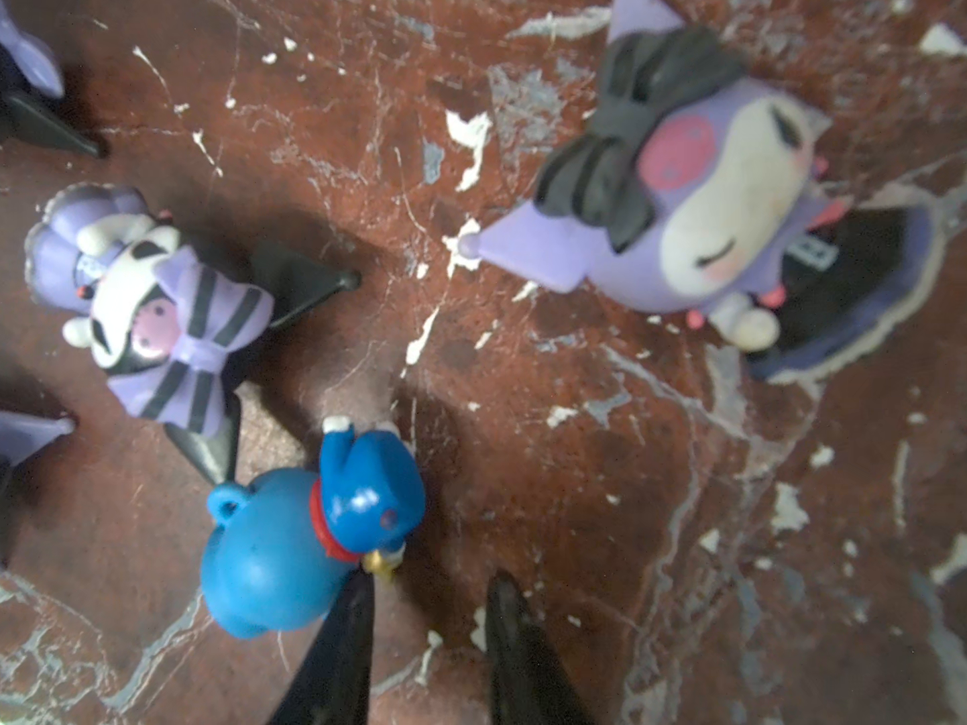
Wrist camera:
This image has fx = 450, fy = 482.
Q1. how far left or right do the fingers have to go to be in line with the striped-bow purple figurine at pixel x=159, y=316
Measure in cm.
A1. left: 4.8cm

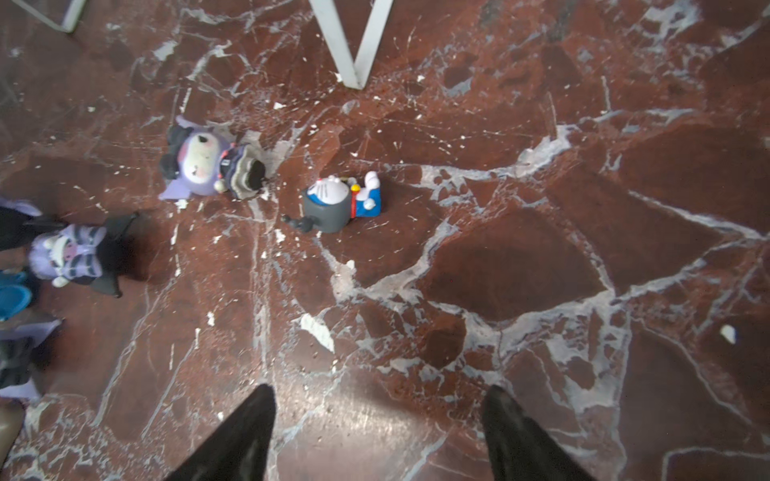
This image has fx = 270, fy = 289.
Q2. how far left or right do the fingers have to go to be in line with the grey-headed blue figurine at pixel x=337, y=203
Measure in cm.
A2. left: 1.8cm

